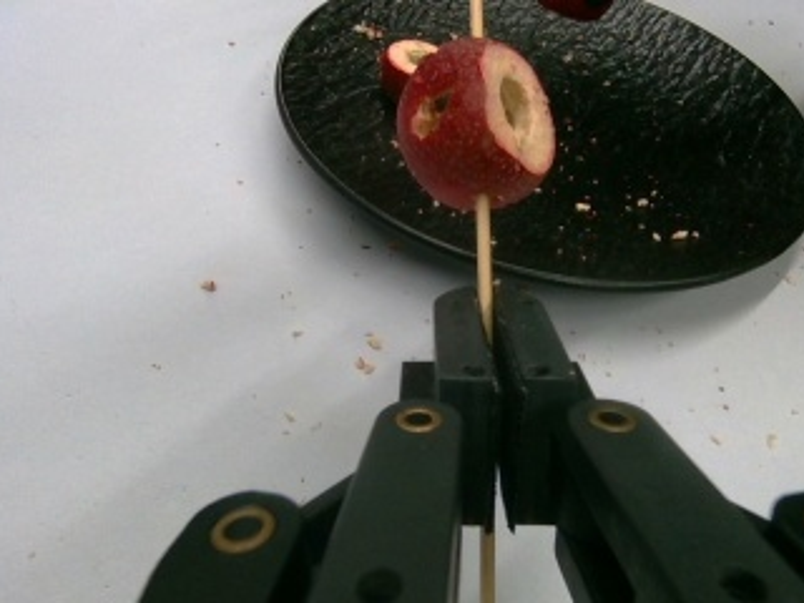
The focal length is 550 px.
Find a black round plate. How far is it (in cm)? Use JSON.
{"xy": [677, 197], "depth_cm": 19.6}
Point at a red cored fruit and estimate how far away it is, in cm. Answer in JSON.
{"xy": [476, 136], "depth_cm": 8.3}
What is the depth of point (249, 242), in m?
0.177
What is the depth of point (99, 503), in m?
0.124
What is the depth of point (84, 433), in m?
0.133
